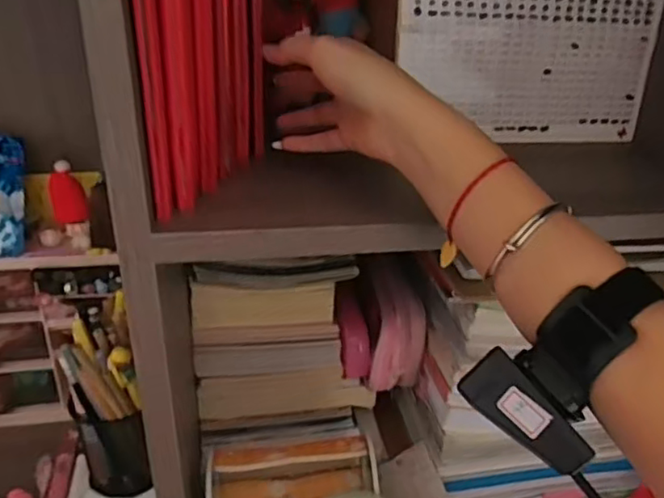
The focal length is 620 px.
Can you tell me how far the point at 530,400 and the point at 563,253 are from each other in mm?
74

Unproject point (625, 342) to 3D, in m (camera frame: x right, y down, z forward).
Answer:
(0.132, 0.042, 0.262)

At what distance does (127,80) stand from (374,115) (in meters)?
0.128

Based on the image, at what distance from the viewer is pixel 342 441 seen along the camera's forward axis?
52.0 cm

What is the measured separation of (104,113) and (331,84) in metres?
0.121

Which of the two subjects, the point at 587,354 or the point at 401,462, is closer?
the point at 587,354

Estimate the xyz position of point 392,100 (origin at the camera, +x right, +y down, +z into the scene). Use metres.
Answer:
(0.035, -0.082, 0.341)

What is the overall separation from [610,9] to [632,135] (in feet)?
0.385

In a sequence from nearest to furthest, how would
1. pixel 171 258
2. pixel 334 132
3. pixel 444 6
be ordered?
pixel 171 258 → pixel 334 132 → pixel 444 6

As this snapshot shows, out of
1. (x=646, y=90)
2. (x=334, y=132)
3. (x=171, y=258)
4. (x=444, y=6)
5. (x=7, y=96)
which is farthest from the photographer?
(x=7, y=96)

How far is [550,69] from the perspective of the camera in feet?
1.717

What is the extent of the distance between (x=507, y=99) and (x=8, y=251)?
1.536ft

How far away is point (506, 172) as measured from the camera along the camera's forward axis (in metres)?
0.312

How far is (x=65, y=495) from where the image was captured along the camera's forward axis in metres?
0.568

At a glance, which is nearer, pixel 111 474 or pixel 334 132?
pixel 334 132

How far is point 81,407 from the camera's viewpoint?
0.528 m

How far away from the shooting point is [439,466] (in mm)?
531

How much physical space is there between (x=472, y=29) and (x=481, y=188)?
24.5cm

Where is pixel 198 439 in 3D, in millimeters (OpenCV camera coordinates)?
(-120, 174, 579)

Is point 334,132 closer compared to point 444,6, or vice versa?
point 334,132

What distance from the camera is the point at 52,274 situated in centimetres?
58.2

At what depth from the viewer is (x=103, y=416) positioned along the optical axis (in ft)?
1.715

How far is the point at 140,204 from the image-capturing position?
1.143ft
